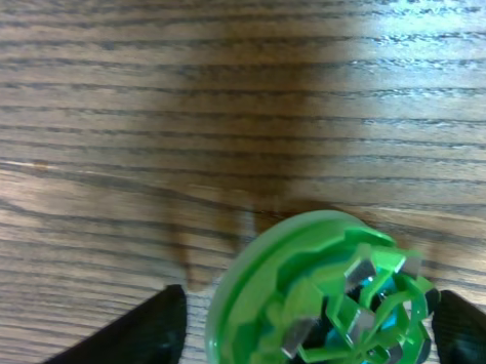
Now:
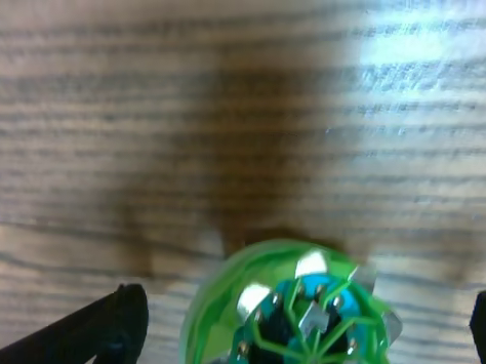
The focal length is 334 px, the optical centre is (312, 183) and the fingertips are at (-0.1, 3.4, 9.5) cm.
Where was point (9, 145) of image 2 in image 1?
[0, 75]
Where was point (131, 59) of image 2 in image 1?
out of view
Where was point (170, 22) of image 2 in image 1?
out of view
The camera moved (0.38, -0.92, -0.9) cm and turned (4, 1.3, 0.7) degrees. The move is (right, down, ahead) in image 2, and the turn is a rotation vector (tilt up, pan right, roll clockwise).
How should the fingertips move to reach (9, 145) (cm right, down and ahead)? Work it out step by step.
In image 1: (0, 75)
Lens distortion: small
With the camera's turn undone = (0, 75) rotated by (-4, -1.3, -0.7) degrees = (-9, 102)
Parallax in y = 102 - 145 = -43 px
Pixels from centre = 102 - 183 = -81 px
Depth = (focal length · move down - pixels from centre · move ahead) / parallax = (334 · (-0.92) - (-81) · (-0.9)) / (-43) = (-307.28 - 72.9) / (-43) = -380.18 / (-43) = 8.8 cm
Right of the camera = (x - centre x) · depth / focal length = (9 - 312) · 8.8 / 334 = -8.0 cm
Down from the camera = (y - centre y) · depth / focal length = (145 - 183) · 8.8 / 334 = -1.0 cm
From the fingertips = (right, down, depth) - fingertips = (-8.0, -1.0, 8.8) - (-0.1, 3.4, 9.5) = (-7.9, -4.4, -0.7) cm
Is that point where the fingertips would close? no
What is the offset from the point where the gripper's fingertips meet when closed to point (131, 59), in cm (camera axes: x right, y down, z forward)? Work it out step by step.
In image 1: out of view, so can't triangulate
Depth ≈ 8.5 cm
Right of the camera = (x - centre x) · depth / focal length = (131 - 312) · 8.5 / 334 = -4.6 cm
Down from the camera = (y - centre y) · depth / focal length = (59 - 183) · 8.5 / 334 = -3.2 cm
From the fingertips = (right, down, depth) - fingertips = (-4.6, -3.2, 8.5) - (-0.1, 3.4, 9.5) = (-4.5, -6.6, -1.0) cm
Is that point where the fingertips would close? no
